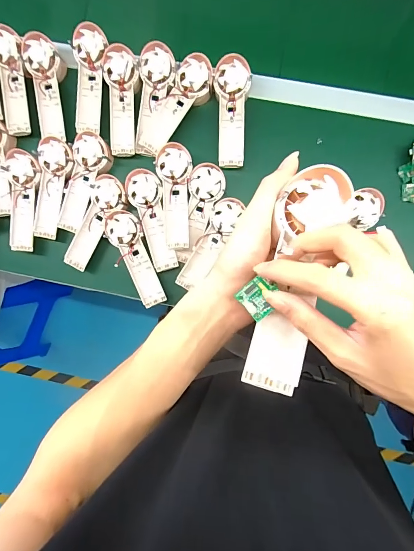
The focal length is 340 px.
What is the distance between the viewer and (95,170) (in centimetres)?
60.4

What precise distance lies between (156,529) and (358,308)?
17.2 cm

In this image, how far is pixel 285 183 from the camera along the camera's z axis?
265 millimetres

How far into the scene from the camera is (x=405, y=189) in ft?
1.92

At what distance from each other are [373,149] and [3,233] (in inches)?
27.33

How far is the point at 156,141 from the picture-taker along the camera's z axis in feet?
1.93

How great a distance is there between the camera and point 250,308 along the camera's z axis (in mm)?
250

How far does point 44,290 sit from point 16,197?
0.72 metres

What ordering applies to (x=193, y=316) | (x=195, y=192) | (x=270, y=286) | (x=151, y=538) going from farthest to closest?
1. (x=195, y=192)
2. (x=193, y=316)
3. (x=270, y=286)
4. (x=151, y=538)

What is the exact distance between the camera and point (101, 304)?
4.849 ft

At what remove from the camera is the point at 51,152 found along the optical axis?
58.9cm

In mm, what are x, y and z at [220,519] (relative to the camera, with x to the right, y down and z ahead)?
(8, 148, 204)

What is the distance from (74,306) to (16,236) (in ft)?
2.86

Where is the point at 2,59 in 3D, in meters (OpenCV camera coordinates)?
(-0.365, -0.387, 0.599)

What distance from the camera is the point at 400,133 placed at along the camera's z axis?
0.57 m

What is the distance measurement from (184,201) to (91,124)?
22.2 centimetres

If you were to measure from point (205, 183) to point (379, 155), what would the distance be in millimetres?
316

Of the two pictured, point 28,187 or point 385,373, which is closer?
point 385,373

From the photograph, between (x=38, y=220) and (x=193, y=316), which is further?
(x=38, y=220)

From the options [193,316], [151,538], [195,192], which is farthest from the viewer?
[195,192]

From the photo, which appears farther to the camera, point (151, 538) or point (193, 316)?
point (193, 316)

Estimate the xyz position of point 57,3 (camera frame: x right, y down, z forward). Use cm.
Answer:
(-28.9, -52.4, 64.7)

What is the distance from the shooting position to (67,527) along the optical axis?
0.624 feet
